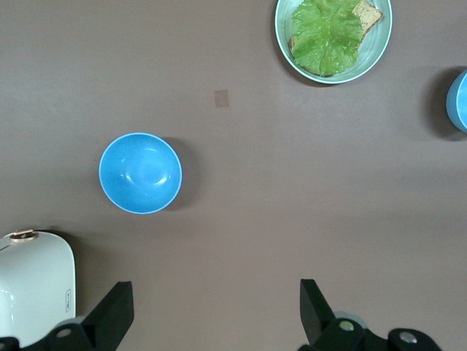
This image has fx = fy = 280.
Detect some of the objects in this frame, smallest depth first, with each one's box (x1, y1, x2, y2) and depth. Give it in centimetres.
white toaster: [0, 230, 76, 347], 42.9 cm
green lettuce leaf: [292, 0, 363, 77], 46.3 cm
bread slice: [288, 0, 383, 53], 47.0 cm
light green plate: [275, 0, 393, 84], 49.1 cm
blue bowl: [99, 132, 182, 214], 50.8 cm

